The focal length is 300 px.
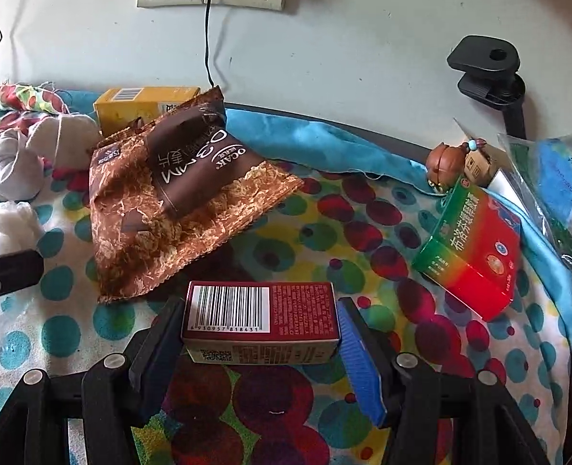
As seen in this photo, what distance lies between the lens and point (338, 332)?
107 mm

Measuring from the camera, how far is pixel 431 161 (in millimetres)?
244

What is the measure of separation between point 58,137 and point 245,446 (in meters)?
0.231

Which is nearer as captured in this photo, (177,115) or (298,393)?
(298,393)

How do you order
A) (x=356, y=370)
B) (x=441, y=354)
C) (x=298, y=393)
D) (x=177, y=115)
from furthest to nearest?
(x=177, y=115) > (x=441, y=354) > (x=298, y=393) > (x=356, y=370)

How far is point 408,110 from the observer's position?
1.004 ft

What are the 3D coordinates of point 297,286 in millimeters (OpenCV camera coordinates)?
(5, 22, 118)

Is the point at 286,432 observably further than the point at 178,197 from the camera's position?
No

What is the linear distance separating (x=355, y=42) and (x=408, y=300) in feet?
0.849

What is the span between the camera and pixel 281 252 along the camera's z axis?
176mm

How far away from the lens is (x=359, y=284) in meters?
0.169

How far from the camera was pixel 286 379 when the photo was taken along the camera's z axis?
0.125 metres

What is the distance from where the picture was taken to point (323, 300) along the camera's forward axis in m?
0.115

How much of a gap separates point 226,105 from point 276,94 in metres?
0.059

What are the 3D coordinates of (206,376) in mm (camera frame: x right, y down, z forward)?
(-35, 65, 119)

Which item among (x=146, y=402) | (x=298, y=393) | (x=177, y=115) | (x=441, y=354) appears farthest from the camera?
(x=177, y=115)

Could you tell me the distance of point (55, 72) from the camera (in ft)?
0.933

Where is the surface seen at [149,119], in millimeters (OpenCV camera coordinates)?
(-105, -89, 201)

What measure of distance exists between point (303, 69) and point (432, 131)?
0.572 ft

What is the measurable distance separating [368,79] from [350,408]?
1.015 ft

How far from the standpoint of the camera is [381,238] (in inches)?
7.82

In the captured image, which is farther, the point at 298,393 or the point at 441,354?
the point at 441,354

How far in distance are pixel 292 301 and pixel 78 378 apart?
82 millimetres
